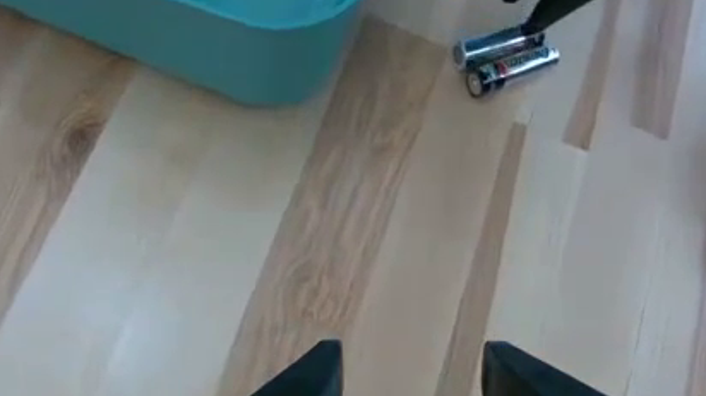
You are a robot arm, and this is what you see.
If the silver battery at (502,43) gets towed away from the middle of the image, which side goes last, right or left? Answer in JSON. -> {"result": "left"}
If I poke the silvery battery at (487,78) on its right side, will it slide toward the centre of the photo? Answer in JSON. -> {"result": "yes"}
